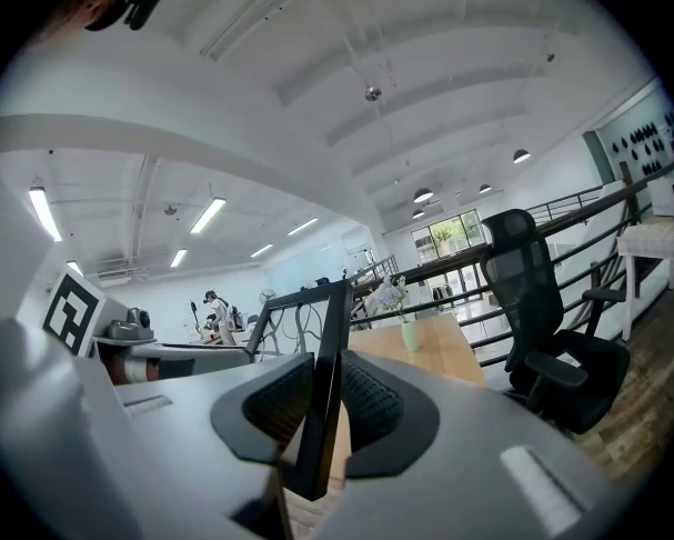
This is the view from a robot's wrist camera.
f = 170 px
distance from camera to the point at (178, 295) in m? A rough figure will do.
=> approximately 4.3 metres
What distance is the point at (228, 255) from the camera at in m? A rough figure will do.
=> approximately 6.1 metres
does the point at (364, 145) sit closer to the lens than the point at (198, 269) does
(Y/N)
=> Y
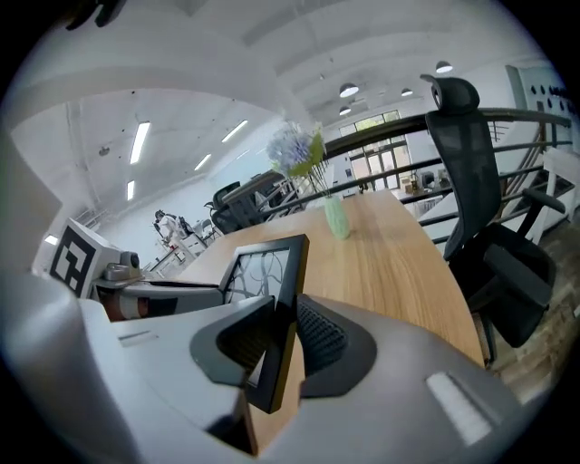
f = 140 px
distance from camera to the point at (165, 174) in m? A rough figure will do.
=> approximately 4.4 metres
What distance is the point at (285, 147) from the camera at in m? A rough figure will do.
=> approximately 0.2 metres
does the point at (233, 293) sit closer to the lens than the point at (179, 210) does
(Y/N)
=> Y
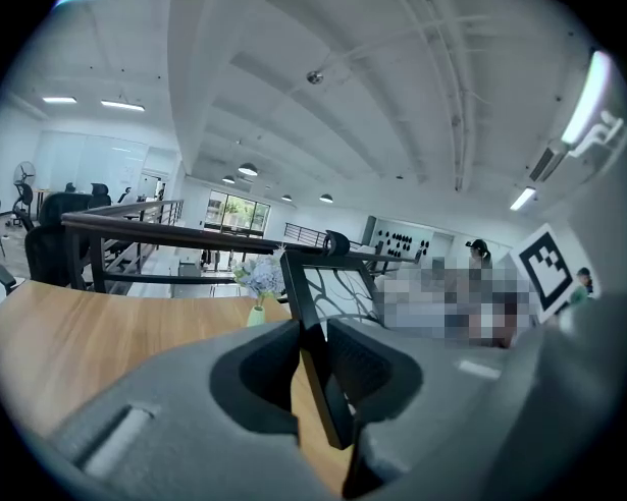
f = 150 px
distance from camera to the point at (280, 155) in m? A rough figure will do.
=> approximately 5.0 metres
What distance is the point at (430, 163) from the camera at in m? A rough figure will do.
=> approximately 3.2 metres
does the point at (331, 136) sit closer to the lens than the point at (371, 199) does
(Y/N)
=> Y
